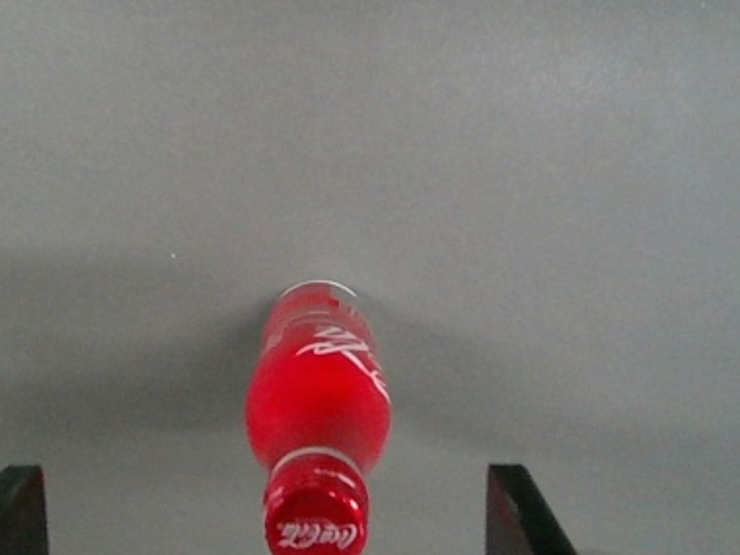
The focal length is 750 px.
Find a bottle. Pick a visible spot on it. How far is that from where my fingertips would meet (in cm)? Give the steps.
Where the fingertips would meet: at (257, 478), depth ~ 15.5 cm
Bottle: at (320, 404), depth ~ 22.1 cm
Forward = object depth - fingertip depth = 22.1 - 15.5 = 6.6 cm
Right of the fingertips ~ 1.4 cm
Down from the fingertips ~ 0.1 cm
Straight-line distance = sqrt(forward**2 + right**2 + down**2) = sqrt(6.6**2 + 1.4**2 + 0.1**2) = 6.7 cm
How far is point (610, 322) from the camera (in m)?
0.376
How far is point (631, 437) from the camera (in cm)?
38.3
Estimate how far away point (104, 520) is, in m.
0.386
